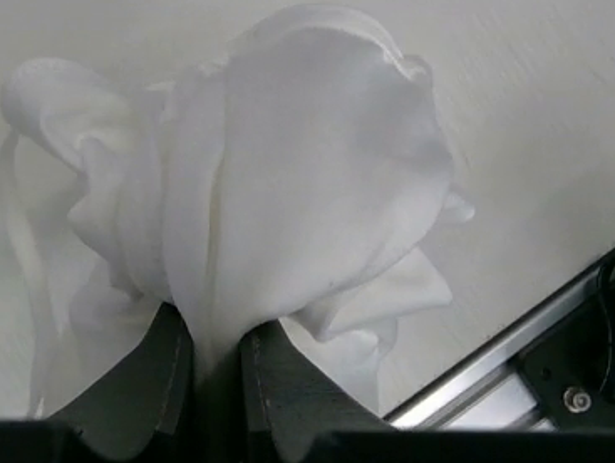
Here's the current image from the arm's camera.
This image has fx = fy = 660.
<question>How far away from the viewer does point (x=27, y=348) sit? Answer in inches. Return JSON.</question>
<answer>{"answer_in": 13}</answer>
<question>How far away from the viewer does point (x=289, y=178) sit? Answer in inches. Return JSON.</question>
<answer>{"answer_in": 5}</answer>
<question>How far away from the viewer does point (x=403, y=14) sit? Answer in inches. Return JSON.</question>
<answer>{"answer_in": 15}</answer>
<question>How far away from the viewer does point (x=282, y=173) sit? Answer in inches. Return JSON.</question>
<answer>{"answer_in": 5}</answer>
<question>How far away from the viewer does point (x=448, y=319) sit? Answer in inches. Return JSON.</question>
<answer>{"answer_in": 15}</answer>
<question>How far away from the viewer does point (x=84, y=96) sit? Answer in inches. Return JSON.</question>
<answer>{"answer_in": 6}</answer>
<question>What's the depth of point (x=599, y=12) in this frame? Answer in inches. Return JSON.</question>
<answer>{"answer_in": 16}</answer>
<question>Please determine how far apart point (x=84, y=96) and point (x=448, y=319) are. Answer in inches. Return JSON.</question>
<answer>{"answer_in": 11}</answer>
